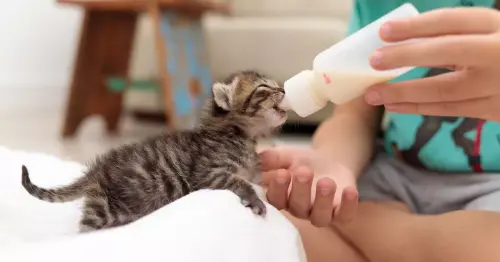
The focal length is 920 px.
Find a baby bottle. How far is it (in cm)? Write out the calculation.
Location: (343, 69)
Endpoints: (287, 108), (418, 12)
Size in pixels = sqrt((418 - 287)^2 + (108 - 12)^2) = 162 px
Actual size ≈ 11.0 cm
Depth = focal length * actual size / size in pixels = 920 * 11.0 / 162 = 62.5 cm
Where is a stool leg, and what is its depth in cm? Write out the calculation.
Location: (98, 67)
Endpoints: (73, 135), (114, 12)
Size in pixels = sqrt((114 - 73)^2 + (135 - 12)^2) = 130 px
Actual size ≈ 25.2 cm
Depth = focal length * actual size / size in pixels = 920 * 25.2 / 130 = 178.3 cm
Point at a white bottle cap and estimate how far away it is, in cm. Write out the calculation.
Location: (302, 94)
Endpoints: (295, 75), (308, 115)
Size in pixels = sqrt((308 - 295)^2 + (115 - 75)^2) = 42 px
Actual size ≈ 2.9 cm
Depth = focal length * actual size / size in pixels = 920 * 2.9 / 42 = 63.5 cm
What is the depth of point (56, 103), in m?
2.206
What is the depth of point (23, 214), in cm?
67.3
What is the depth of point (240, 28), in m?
1.931
